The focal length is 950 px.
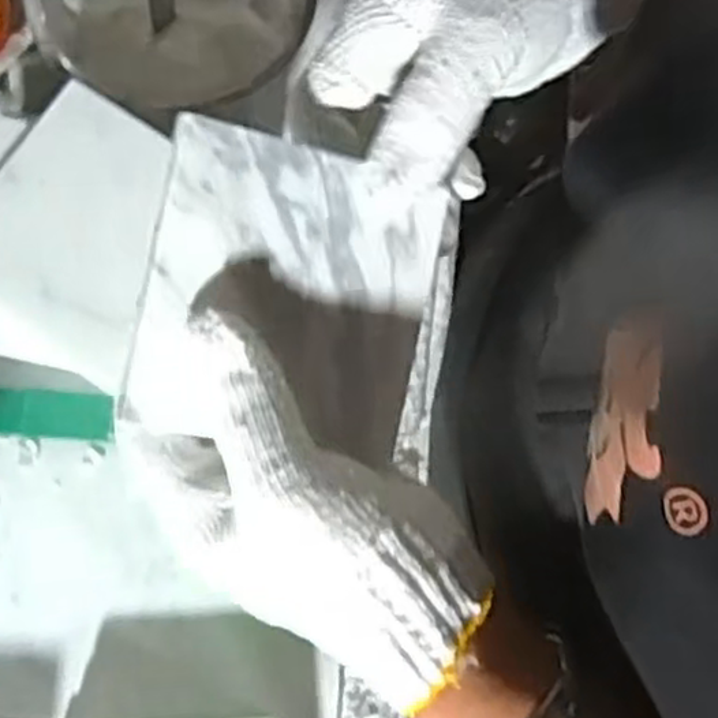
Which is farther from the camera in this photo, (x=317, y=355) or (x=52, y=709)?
(x=52, y=709)

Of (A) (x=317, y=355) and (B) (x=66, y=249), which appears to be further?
(B) (x=66, y=249)

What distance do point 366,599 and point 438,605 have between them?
0.073 feet

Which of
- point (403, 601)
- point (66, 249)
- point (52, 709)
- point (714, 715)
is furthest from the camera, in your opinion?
point (52, 709)

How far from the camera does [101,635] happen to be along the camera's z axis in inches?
18.07

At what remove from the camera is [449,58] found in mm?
304

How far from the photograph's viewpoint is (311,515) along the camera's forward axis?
0.285 metres

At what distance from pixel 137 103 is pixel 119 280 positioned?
135mm

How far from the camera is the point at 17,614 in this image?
17.92 inches

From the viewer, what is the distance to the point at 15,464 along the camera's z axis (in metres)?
0.465

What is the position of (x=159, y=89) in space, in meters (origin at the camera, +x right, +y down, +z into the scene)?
(-0.102, -0.138, 0.475)

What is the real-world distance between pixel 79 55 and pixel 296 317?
25.2 cm

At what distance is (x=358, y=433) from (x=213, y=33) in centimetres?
25.7

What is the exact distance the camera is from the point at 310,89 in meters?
0.326

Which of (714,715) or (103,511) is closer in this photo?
(714,715)

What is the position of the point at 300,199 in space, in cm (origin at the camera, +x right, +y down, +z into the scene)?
(-1.9, -5.3, 31.3)

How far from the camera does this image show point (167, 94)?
0.473 m

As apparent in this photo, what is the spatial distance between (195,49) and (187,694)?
321mm

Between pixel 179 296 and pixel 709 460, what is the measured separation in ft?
0.535

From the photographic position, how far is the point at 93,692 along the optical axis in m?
0.453

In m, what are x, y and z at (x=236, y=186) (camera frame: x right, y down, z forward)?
(-0.039, -0.056, 0.302)

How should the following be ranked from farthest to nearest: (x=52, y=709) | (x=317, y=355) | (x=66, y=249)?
(x=52, y=709), (x=66, y=249), (x=317, y=355)

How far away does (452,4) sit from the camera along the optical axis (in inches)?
12.13
